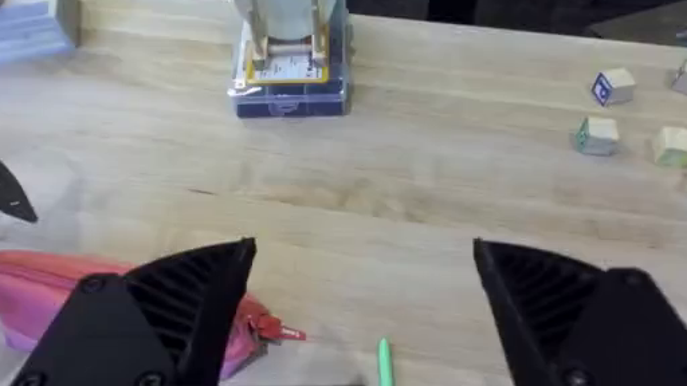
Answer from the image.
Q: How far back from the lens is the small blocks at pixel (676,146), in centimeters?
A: Approximately 49.6 centimeters.
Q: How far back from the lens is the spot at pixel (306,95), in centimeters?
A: Approximately 55.1 centimeters.
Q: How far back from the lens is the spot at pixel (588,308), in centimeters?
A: Approximately 12.5 centimeters.
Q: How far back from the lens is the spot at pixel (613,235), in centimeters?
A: Approximately 47.6 centimeters.
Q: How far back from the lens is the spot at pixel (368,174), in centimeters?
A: Approximately 53.0 centimeters.
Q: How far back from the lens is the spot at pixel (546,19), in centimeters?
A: Approximately 204.7 centimeters.
